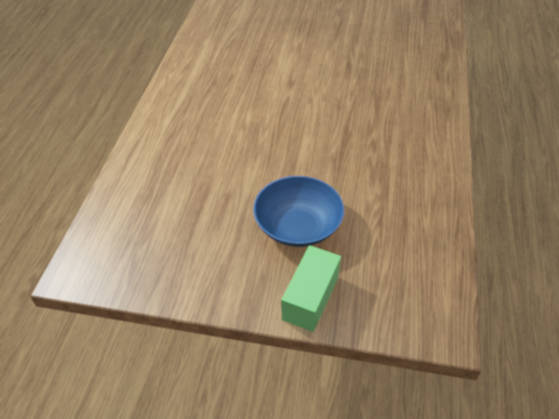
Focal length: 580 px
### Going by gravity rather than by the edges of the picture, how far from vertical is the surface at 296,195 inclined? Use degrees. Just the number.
45

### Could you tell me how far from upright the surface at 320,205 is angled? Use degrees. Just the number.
50

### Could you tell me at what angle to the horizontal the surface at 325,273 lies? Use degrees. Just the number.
0

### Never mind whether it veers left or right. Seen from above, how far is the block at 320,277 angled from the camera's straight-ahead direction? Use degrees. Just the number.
24

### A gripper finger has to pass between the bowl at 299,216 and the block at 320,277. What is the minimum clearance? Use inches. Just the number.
0.5

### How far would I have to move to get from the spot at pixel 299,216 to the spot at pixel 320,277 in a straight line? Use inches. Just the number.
6.3

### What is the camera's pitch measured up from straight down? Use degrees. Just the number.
42

